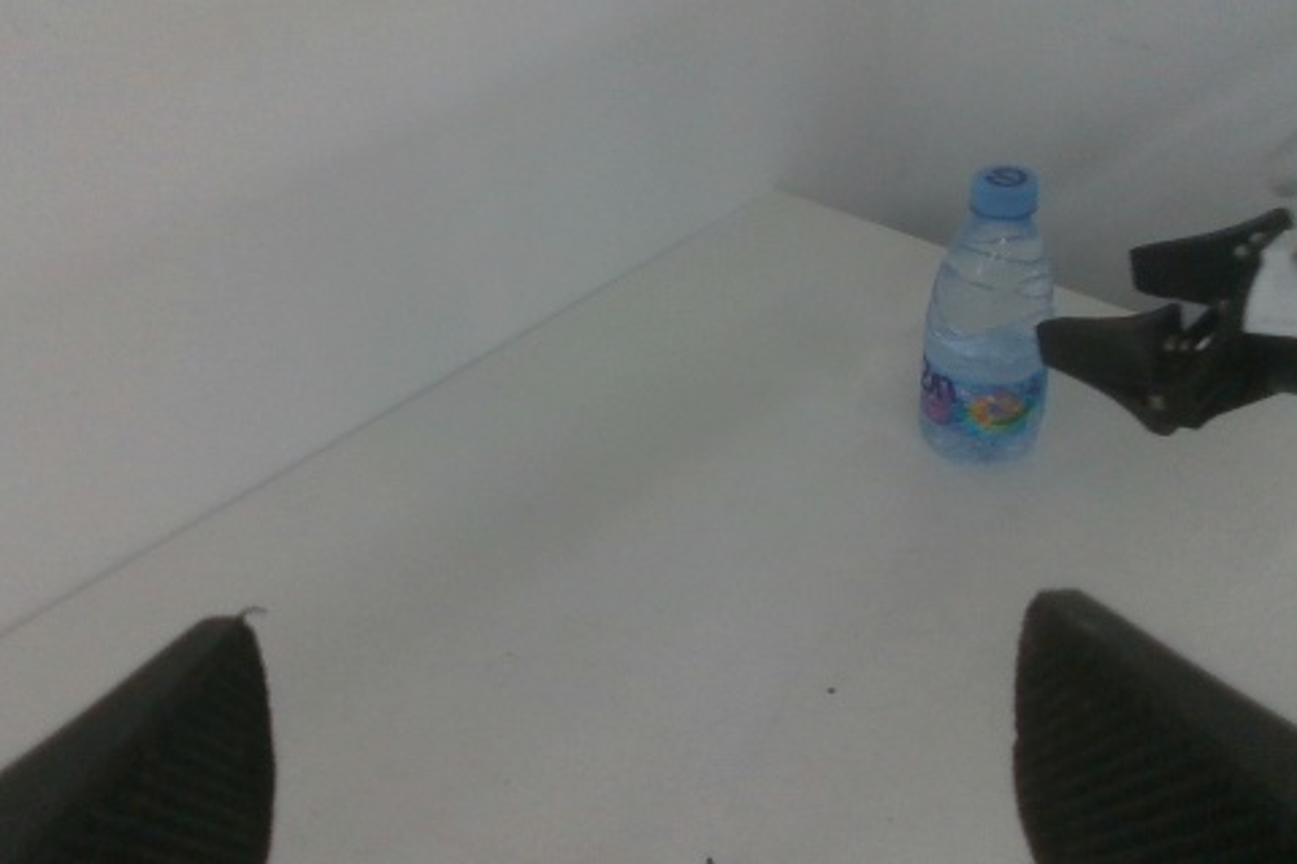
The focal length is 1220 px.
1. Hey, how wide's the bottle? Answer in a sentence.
The bottle is approximately 57 mm in width.
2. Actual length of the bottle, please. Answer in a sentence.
Tip to tip, the bottle measures about 159 mm.
